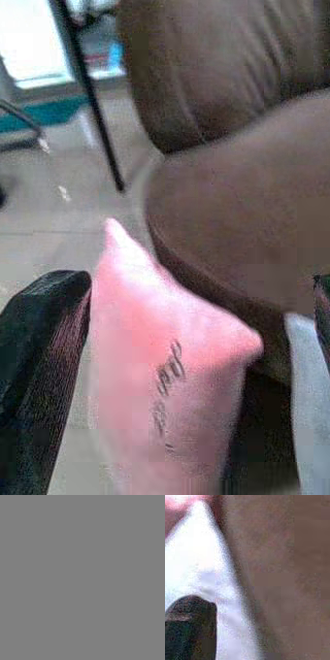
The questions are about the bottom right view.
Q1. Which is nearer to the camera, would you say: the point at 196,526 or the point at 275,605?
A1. point at 275,605

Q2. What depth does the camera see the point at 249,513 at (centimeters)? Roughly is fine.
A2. 29

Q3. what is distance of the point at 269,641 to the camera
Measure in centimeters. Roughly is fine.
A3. 24

